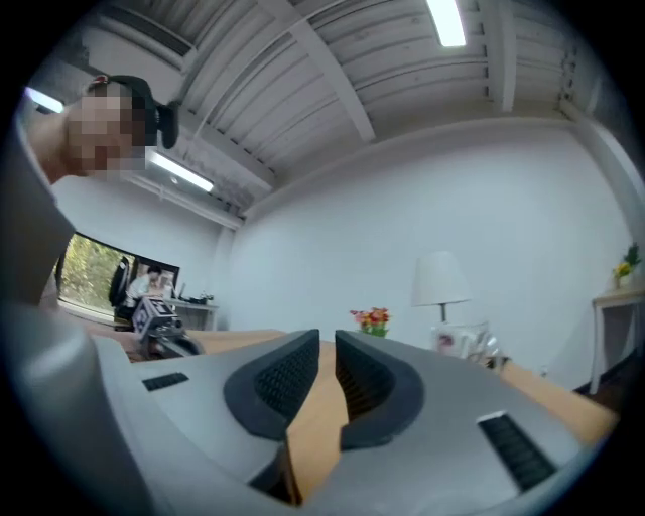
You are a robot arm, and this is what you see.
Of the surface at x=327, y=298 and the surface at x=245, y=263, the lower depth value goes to the surface at x=327, y=298.
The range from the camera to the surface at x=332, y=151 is 1.82 metres.
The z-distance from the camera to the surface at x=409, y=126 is 1.25 metres.
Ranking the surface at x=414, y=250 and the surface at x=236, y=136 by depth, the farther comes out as the surface at x=236, y=136.
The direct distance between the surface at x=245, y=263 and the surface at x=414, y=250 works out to 2.60 metres.
